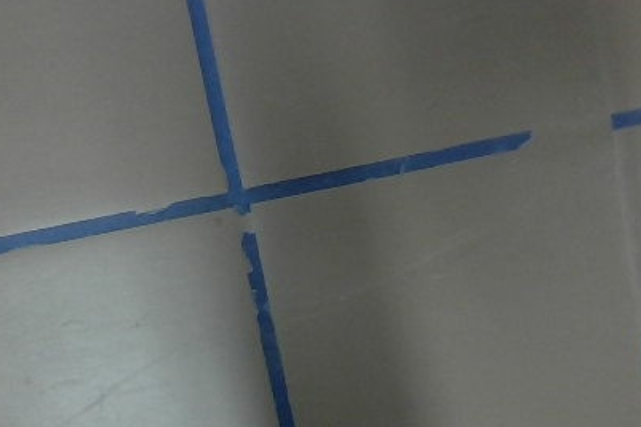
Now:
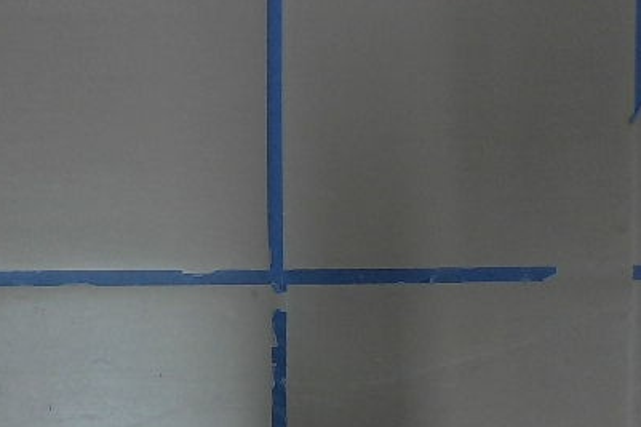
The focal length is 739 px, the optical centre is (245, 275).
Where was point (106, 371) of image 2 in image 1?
[79, 332]
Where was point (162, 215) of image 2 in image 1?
[102, 155]
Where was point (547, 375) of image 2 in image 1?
[540, 245]
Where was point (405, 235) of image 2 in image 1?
[365, 127]
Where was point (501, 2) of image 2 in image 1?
out of view
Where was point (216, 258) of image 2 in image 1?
[170, 190]
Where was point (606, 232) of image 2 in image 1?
[578, 82]
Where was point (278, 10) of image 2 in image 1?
out of view
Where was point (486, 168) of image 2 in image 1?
[440, 37]
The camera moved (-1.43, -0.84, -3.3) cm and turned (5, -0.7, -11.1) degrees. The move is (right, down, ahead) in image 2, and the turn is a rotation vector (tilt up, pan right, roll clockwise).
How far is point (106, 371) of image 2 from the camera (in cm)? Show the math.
Match in image 1: (79, 332)
Lens distortion: small
With the camera's turn undone = (79, 332) rotated by (-5, 0.7, 11.1) degrees = (73, 364)
Shift in x = 73 - 106 = -33 px
Pixels from centre = 73 - 245 = -172 px
Depth = (focal length × move right - pixels from centre × move ahead) / shift = (739 × (-1.43) - (-172) × (-3.3)) / (-33) = (-1056.77 - 567.6) / (-33) = -1624.37 / (-33) = 49.2 cm
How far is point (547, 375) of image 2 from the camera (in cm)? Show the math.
Match in image 1: (540, 245)
Lens distortion: small
With the camera's turn undone = (540, 245) rotated by (-5, 0.7, 11.1) degrees = (546, 368)
Shift in y = 368 - 375 = -7 px, too small to triangulate
Depth by eye ≈ 49.7 cm
